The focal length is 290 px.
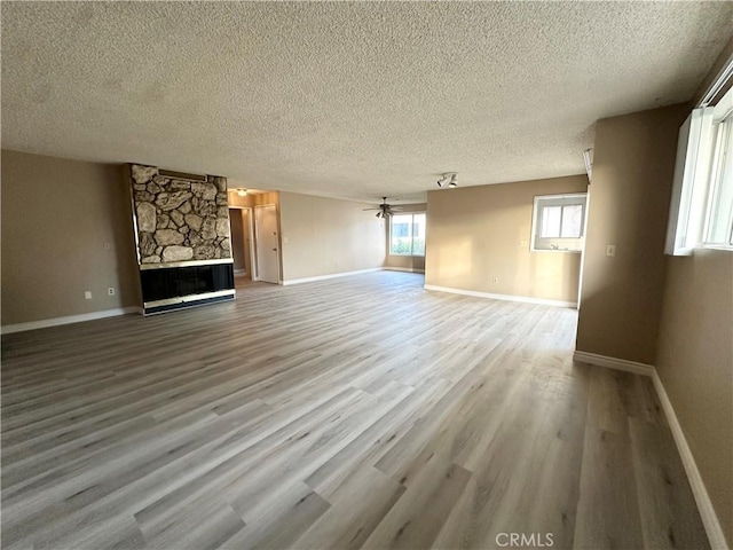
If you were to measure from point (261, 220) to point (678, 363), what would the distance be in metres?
8.33

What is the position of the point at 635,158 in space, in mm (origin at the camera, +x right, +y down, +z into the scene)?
(2525, -1093, 2754)

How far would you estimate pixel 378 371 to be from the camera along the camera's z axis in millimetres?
2895

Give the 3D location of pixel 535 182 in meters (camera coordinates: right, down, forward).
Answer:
(3.30, -1.80, 5.72)

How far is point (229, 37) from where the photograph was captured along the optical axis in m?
1.73

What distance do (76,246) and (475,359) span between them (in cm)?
606

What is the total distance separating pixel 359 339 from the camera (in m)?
3.79

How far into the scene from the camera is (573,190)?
17.7 feet

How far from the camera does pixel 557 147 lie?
3.73 meters

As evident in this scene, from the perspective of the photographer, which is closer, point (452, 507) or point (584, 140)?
point (452, 507)

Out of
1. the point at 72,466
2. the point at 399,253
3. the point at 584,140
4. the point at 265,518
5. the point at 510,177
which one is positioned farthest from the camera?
the point at 399,253

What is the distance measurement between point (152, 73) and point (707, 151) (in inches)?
154

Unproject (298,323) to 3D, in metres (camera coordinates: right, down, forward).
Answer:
(-1.04, 0.75, 4.49)

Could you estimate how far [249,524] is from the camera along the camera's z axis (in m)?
1.36

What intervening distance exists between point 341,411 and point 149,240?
480 cm

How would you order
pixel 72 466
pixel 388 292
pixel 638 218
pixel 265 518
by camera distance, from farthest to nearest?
pixel 388 292
pixel 638 218
pixel 72 466
pixel 265 518

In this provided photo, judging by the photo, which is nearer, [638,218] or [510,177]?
[638,218]

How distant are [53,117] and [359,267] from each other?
7774 mm

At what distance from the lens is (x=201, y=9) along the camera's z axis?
4.96ft

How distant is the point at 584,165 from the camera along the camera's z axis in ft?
15.2

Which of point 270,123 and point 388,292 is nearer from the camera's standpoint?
point 270,123

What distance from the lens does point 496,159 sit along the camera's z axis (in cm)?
433

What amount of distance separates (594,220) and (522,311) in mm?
2661
